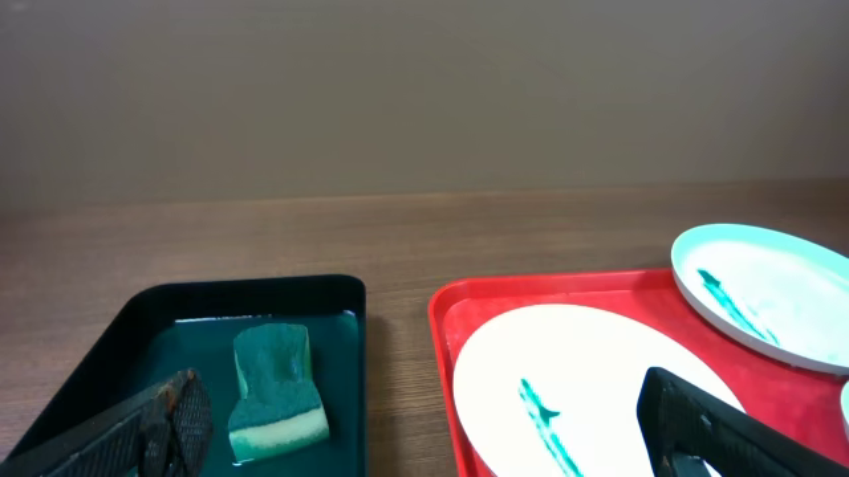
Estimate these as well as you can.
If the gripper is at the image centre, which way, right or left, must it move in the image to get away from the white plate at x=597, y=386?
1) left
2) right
1
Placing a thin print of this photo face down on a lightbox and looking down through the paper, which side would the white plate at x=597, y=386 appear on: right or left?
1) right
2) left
2
